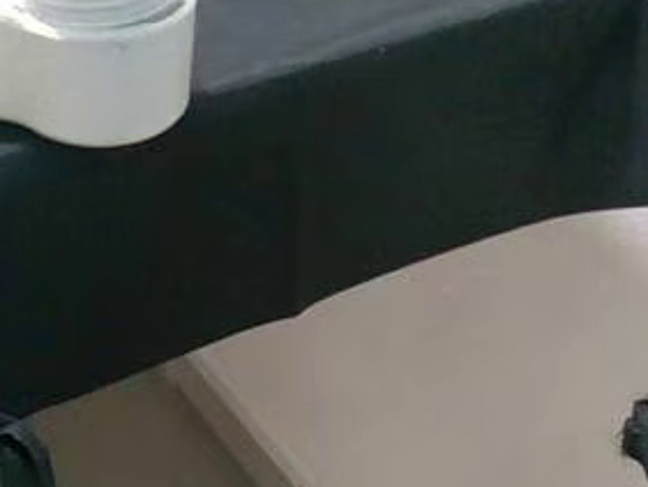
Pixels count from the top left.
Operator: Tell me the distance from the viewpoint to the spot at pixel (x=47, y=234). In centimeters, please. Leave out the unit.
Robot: 30
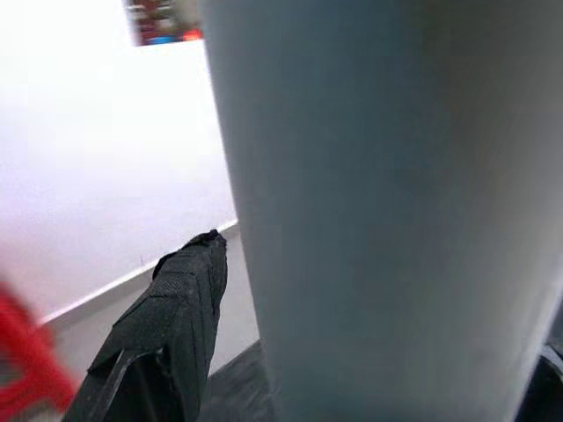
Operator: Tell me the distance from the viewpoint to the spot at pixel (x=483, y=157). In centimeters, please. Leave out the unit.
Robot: 4
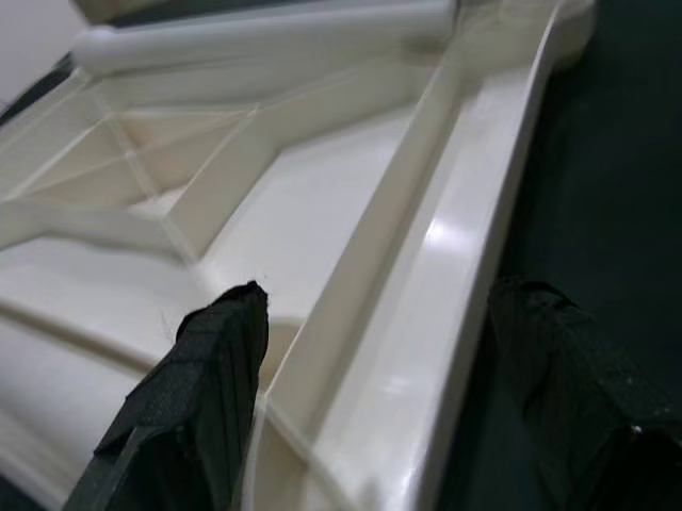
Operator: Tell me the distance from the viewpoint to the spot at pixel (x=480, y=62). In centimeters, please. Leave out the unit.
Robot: 24
